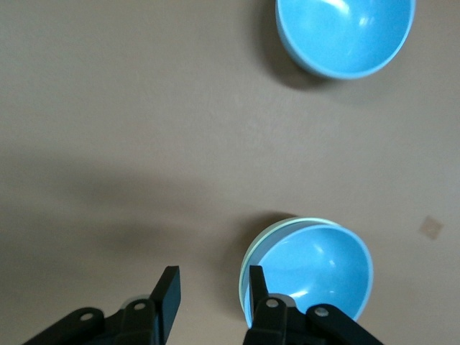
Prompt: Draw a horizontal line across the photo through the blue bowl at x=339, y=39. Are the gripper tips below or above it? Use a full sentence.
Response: In the photo, the gripper tips are below the blue bowl at x=339, y=39.

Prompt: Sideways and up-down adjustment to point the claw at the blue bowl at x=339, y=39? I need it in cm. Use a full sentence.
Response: The horizontal and vertical correction to target the blue bowl at x=339, y=39 is 12.4 centimeters to the right and 19.5 centimeters up.

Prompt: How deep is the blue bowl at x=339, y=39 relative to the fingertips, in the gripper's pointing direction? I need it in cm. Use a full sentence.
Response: Measured along the approach axis, the fingertips are short of the blue bowl at x=339, y=39 by 14.7 centimeters.

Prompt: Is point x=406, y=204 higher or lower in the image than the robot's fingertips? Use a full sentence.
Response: In the image, point x=406, y=204 appears higher than the robot's fingertips.

